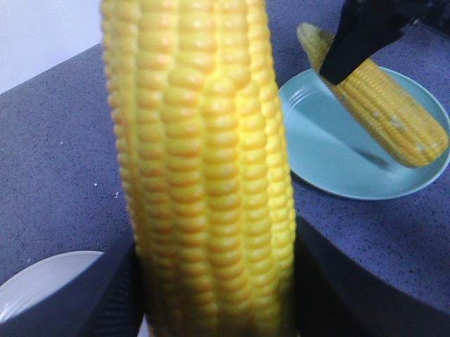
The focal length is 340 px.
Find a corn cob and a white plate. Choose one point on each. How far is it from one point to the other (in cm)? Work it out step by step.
Corn cob: at (194, 102), depth ≈ 8.2 cm
White plate: at (41, 279), depth ≈ 33.0 cm
Gap in the image plane ≈ 20.7 cm
Depth gap = 33.0 - 8.2 = 24.8 cm
Total distance = √(gap in the image plane² + depth gap²) = √(20.7² + 24.8²) = 32.3 cm
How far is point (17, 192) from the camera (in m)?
0.409
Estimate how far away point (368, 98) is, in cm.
32.4
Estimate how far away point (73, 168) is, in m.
0.422
